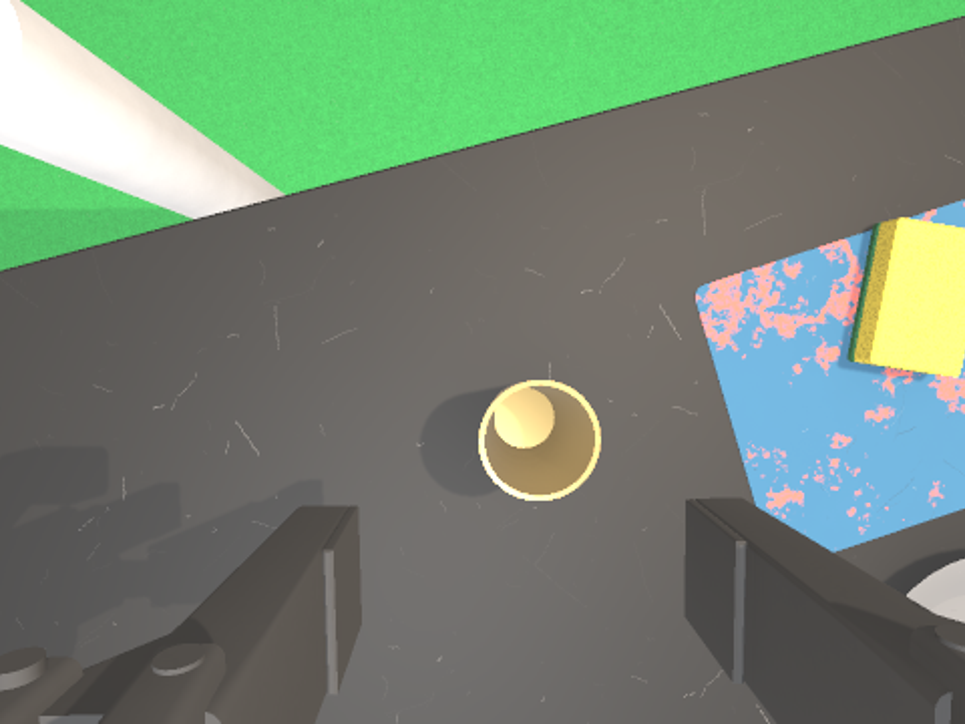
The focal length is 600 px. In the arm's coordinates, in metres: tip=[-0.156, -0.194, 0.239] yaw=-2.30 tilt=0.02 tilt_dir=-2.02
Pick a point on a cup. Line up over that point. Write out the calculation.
Cup: pixel (539, 439)
Spot straight below the gripper: (476, 390)
Offset right in the image ~ 0.041 m
Offset up in the image ~ -0.033 m
Image right, in the arm's axes = (cos(yaw), sin(yaw)) = (cos(-2.30), sin(-2.30)) = (-0.666, -0.746)
Image up, in the arm's axes = (-sin(yaw), cos(yaw)) = (0.746, -0.666)
Move = offset right * image right + offset up * image up = 0.041 * (-0.666, -0.746) + (-0.033) * (0.746, -0.666) = (-0.052, -0.009) m
Target = tip + move = (-0.156, -0.194) + (-0.052, -0.009) = (-0.208, -0.203) m
Distance to move = sqrt((-0.052)**2 + (-0.009)**2) = 0.053 m
Lined up already (within 0.02 m)? 0.053 >= 0.02, so no
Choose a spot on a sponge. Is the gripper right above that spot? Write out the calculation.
Sponge: pixel (917, 296)
Spot straight below the gripper: (476, 390)
Offset right in the image ~ 0.276 m
Offset up in the image ~ 0.056 m
Image right, in the arm's axes = (cos(yaw), sin(yaw)) = (cos(-2.30), sin(-2.30)) = (-0.666, -0.746)
Image up, in the arm's axes = (-sin(yaw), cos(yaw)) = (0.746, -0.666)
Move = offset right * image right + offset up * image up = 0.276 * (-0.666, -0.746) + 0.056 * (0.746, -0.666) = (-0.142, -0.243) m
Target = tip + move = (-0.156, -0.194) + (-0.142, -0.243) = (-0.298, -0.437) m
Distance to move = sqrt((-0.142)**2 + (-0.243)**2) = 0.281 m
Lined up (within 0.02 m)? 0.281 >= 0.02, so no
